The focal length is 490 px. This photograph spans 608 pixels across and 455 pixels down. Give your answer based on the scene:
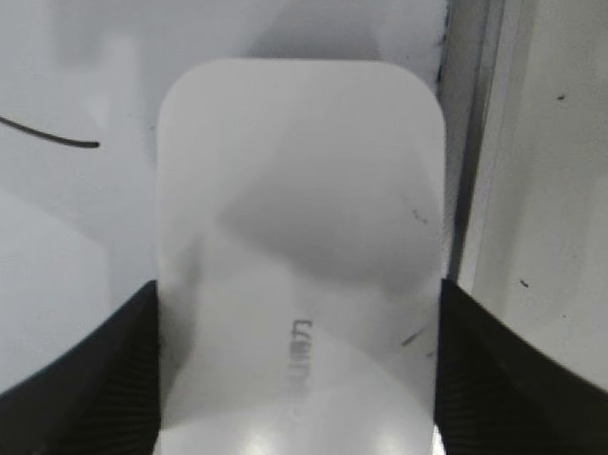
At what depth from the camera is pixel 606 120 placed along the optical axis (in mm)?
143

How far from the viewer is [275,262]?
0.344ft

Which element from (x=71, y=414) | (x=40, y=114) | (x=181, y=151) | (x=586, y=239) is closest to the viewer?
(x=71, y=414)

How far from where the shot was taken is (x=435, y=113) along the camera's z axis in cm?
10.2

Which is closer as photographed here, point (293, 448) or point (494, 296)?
point (293, 448)

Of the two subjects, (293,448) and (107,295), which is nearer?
(293,448)

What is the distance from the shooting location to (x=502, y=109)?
13.9cm

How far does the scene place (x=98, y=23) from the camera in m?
0.120

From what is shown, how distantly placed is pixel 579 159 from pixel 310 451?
0.112 m

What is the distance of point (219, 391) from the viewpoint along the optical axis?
10.8 centimetres

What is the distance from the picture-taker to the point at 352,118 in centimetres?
10.2

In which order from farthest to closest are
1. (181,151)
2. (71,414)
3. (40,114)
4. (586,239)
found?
(586,239) → (40,114) → (181,151) → (71,414)

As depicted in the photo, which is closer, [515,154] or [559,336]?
[515,154]

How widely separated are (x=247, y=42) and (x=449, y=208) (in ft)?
0.240

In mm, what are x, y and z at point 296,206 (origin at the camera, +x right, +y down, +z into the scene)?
(-2, -4, 104)

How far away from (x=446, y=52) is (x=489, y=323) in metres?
0.071

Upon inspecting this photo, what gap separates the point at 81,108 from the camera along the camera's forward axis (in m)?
0.127

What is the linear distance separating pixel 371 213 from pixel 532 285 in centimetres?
8.4

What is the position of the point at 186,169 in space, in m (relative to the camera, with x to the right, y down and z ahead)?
(-0.025, -0.012, 0.103)

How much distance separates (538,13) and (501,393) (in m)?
0.103

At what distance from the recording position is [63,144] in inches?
5.11

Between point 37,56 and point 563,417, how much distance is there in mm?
133

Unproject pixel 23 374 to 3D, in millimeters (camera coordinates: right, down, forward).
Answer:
(-85, 45, 153)
